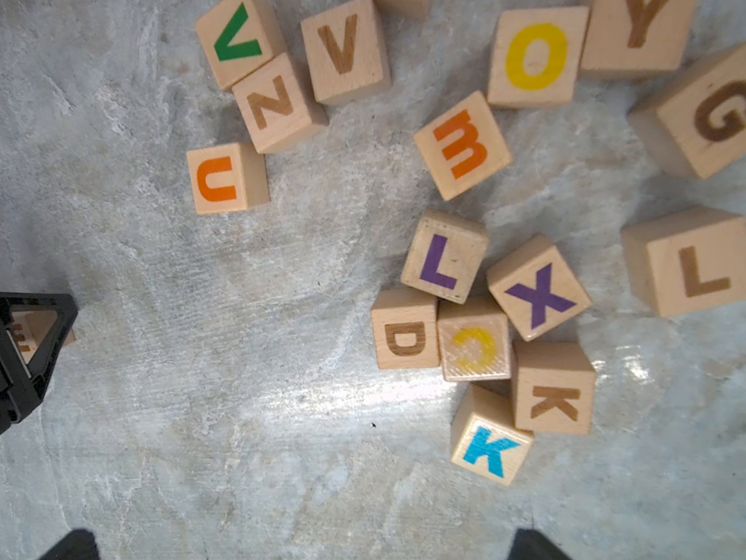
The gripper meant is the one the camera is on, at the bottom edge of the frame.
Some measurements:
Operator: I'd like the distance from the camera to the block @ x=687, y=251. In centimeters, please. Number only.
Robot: 16.1
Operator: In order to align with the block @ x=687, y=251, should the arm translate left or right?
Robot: right
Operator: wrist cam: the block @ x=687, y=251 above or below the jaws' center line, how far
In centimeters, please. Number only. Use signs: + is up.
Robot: +3.3
